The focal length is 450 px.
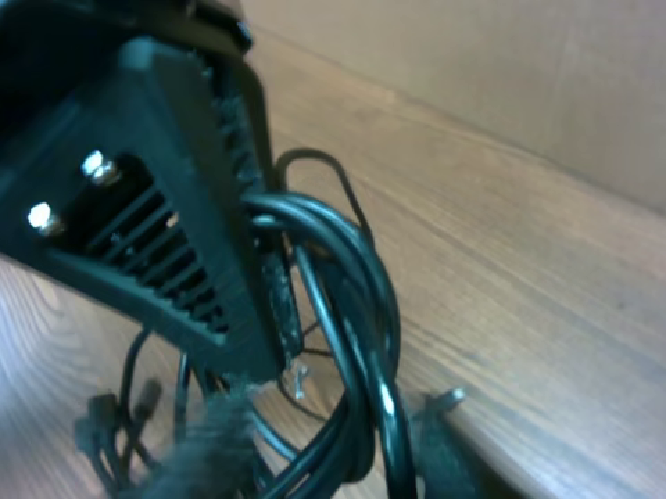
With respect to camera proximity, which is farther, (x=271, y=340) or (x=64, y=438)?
(x=64, y=438)

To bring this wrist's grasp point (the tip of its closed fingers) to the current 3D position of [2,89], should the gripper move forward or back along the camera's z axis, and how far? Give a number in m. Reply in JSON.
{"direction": "back", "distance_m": 0.019}

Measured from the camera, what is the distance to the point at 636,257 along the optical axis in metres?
0.44

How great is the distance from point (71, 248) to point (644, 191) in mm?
535

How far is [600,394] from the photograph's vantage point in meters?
0.37

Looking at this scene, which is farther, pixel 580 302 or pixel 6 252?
pixel 580 302

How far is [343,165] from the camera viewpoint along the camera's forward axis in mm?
597

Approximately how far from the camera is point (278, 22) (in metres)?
0.82

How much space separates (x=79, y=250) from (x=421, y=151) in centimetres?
52.6

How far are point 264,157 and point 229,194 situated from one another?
0.02 metres

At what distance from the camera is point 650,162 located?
0.44 m

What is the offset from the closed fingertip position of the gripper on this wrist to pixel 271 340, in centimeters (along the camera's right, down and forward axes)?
(-1.6, -1.2, 1.4)

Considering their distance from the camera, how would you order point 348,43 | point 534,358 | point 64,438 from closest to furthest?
point 534,358 < point 64,438 < point 348,43

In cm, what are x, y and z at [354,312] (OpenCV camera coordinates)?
(0.5, 1.5, 10.4)

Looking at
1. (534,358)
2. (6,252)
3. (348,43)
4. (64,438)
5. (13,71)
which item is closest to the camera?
(13,71)

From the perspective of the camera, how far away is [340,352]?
0.10m

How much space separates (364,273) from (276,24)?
84.0cm

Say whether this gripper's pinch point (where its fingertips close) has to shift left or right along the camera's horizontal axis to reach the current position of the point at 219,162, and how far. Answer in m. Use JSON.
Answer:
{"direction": "left", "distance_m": 0.025}

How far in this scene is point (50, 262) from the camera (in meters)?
0.11

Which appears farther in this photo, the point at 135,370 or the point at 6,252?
the point at 135,370

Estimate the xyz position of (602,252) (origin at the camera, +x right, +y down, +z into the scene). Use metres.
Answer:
(0.272, 0.004, 0.448)

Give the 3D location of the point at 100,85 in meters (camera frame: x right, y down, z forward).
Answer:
(-0.043, -0.030, 0.083)

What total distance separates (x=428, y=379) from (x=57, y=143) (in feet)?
1.22

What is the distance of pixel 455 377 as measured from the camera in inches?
15.75

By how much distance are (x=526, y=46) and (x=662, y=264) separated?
26.0cm

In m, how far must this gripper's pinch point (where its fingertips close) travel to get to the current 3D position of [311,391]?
0.34

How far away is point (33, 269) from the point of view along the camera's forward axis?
0.351 ft
